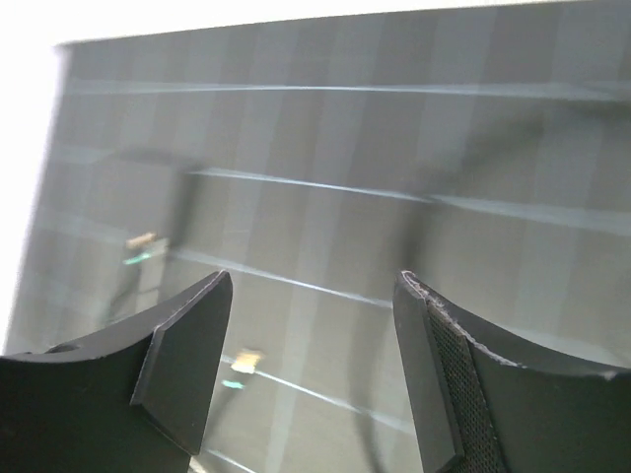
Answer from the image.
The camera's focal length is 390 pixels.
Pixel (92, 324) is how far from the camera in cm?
55.3 centimetres

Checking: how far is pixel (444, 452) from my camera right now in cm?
9.1 centimetres

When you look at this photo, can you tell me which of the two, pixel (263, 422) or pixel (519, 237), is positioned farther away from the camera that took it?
pixel (263, 422)

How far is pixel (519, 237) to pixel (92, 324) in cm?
56.1 centimetres

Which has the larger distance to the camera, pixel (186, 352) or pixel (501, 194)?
pixel (501, 194)

